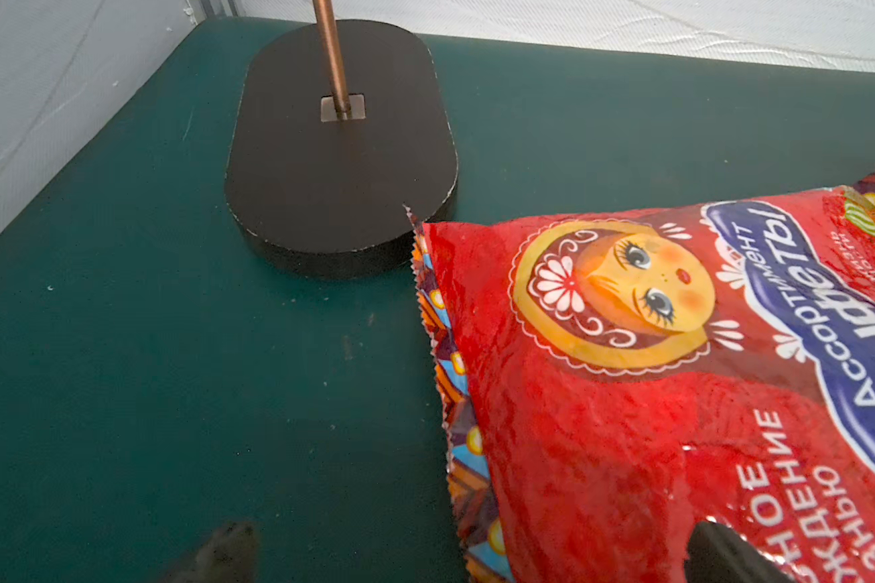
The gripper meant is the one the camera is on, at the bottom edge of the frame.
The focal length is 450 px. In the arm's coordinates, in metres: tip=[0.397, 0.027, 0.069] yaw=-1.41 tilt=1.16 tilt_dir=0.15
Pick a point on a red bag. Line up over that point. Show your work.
Red bag: pixel (741, 393)
Going straight down, the gripper lands at: (470, 580)
Gap right in the image ≈ 0.075 m
Gap up in the image ≈ 0.038 m
Image right, in the arm's axes = (cos(yaw), sin(yaw)) = (cos(-1.41), sin(-1.41)) = (0.160, -0.987)
Image up, in the arm's axes = (-sin(yaw), cos(yaw)) = (0.987, 0.160)
Move = gap right × image right + gap up × image up = 0.075 × (0.160, -0.987) + 0.038 × (0.987, 0.160) = (0.050, -0.068) m
Target = tip + move = (0.397, 0.027) + (0.050, -0.068) = (0.447, -0.041) m
Length of the move = √(0.050² + (-0.068)²) = 0.084 m
Lined up before moving (within 0.02 m)? 0.084 ≥ 0.02, so no
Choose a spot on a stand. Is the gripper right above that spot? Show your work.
Stand: pixel (337, 147)
Going straight down, the gripper lands at: (470, 580)
Gap right in the image ≈ -0.071 m
Gap up in the image ≈ 0.187 m
Image right, in the arm's axes = (cos(yaw), sin(yaw)) = (cos(-1.41), sin(-1.41)) = (0.160, -0.987)
Image up, in the arm's axes = (-sin(yaw), cos(yaw)) = (0.987, 0.160)
Move = gap right × image right + gap up × image up = -0.071 × (0.160, -0.987) + 0.187 × (0.987, 0.160) = (0.173, 0.100) m
Target = tip + move = (0.397, 0.027) + (0.173, 0.100) = (0.570, 0.127) m
Length of the move = √(0.173² + 0.100²) = 0.200 m
Lined up (within 0.02 m)? 0.200 ≥ 0.02, so no
